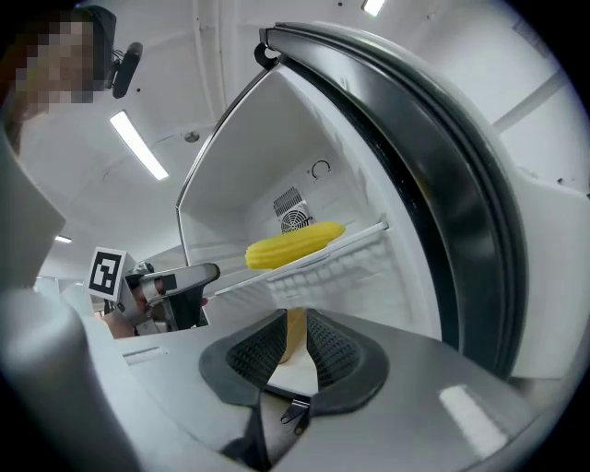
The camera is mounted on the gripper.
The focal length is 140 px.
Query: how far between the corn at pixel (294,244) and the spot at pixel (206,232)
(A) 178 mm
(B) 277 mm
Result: B
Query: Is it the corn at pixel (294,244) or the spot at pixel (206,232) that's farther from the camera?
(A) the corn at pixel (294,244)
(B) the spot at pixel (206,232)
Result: B
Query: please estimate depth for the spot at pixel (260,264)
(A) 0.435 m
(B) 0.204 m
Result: B
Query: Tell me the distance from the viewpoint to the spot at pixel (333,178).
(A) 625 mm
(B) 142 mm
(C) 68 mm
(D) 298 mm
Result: D
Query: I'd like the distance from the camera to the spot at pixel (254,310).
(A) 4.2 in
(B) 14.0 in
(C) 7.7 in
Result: B
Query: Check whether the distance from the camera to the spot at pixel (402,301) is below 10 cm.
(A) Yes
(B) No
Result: B
